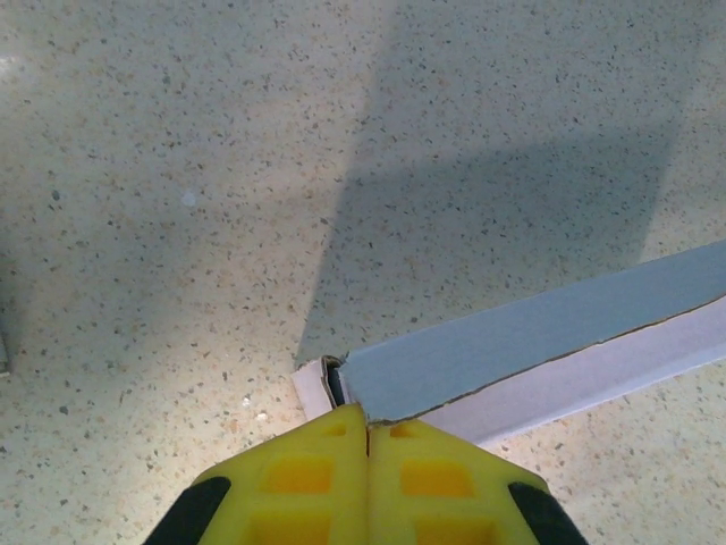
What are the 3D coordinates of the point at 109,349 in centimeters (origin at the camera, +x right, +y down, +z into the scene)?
(-12.3, 3.7, 21.2)

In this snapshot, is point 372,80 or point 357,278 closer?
point 357,278

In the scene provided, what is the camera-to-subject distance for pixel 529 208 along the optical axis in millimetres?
277

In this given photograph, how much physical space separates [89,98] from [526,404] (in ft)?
0.847

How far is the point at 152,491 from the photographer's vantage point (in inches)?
8.06

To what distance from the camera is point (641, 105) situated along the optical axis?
12.37 inches

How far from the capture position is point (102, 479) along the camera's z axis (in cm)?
20.1

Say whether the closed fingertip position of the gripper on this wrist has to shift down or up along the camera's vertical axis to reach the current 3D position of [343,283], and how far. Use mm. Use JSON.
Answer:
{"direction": "up", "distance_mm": 28}

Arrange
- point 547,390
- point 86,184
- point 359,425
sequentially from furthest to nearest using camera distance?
point 86,184 → point 547,390 → point 359,425

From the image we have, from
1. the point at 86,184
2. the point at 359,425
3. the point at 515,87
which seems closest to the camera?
the point at 359,425

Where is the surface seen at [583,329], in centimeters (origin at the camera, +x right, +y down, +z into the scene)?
(5.9, 1.6, 11.8)

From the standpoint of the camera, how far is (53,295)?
212mm

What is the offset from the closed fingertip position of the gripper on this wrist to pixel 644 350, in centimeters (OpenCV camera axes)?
(7.6, -1.3, 2.7)

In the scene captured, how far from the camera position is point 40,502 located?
19.5 centimetres

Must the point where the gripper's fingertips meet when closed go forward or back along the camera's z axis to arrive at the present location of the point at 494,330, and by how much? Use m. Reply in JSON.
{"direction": "forward", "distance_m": 0.024}

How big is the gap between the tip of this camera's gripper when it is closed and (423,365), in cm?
2.1

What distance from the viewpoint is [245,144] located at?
0.810ft

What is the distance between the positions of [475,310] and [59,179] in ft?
0.765

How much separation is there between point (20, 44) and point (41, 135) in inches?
2.07

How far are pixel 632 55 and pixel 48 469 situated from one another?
17.33 inches

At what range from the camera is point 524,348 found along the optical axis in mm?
111

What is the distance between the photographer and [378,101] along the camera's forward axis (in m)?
0.270

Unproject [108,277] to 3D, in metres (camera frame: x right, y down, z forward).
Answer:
(-0.127, 0.003, 0.219)

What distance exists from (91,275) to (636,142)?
35.1cm

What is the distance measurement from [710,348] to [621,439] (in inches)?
6.37

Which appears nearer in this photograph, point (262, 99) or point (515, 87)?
point (262, 99)
